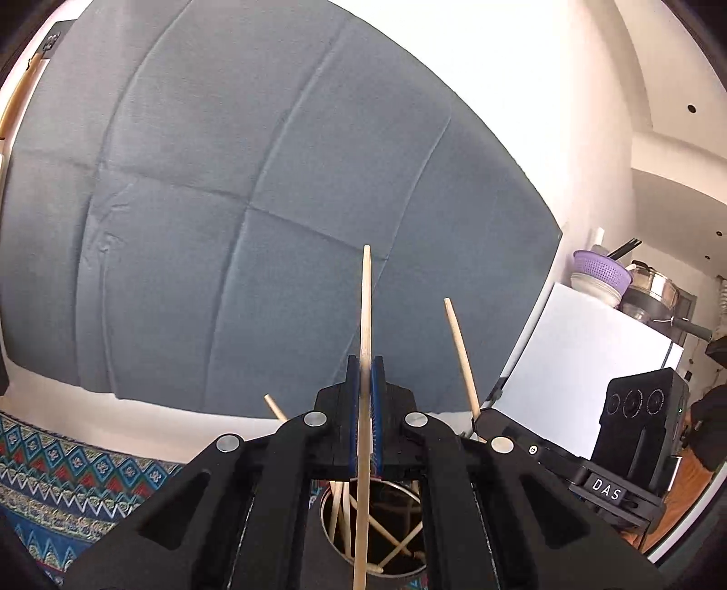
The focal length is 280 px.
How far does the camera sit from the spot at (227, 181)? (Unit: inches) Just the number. 10.2
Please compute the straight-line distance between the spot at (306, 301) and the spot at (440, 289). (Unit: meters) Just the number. 0.246
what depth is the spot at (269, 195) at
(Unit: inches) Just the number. 11.4
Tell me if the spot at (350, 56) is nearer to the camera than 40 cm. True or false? True.
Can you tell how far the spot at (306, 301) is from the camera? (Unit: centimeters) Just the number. 36.3
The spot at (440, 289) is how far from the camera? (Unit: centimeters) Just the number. 48.4
